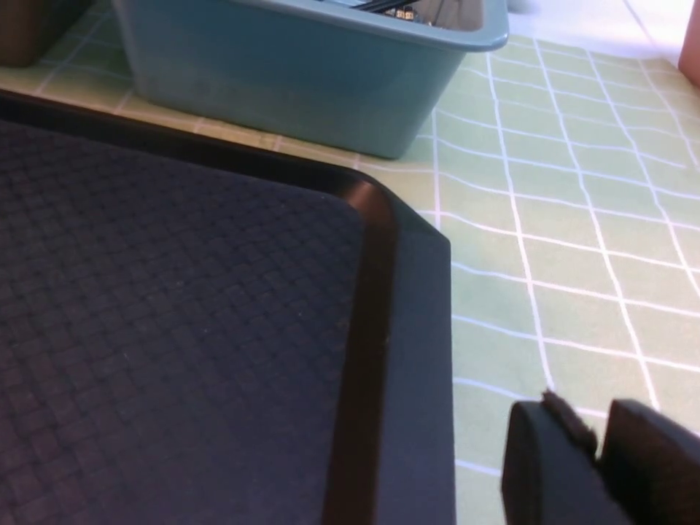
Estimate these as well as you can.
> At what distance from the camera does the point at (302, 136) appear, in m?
0.393
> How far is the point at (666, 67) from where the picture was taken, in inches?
22.7
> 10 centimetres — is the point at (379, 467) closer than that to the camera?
No.
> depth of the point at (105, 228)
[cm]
30.7
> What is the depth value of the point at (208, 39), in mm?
345
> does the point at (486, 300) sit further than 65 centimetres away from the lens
No.
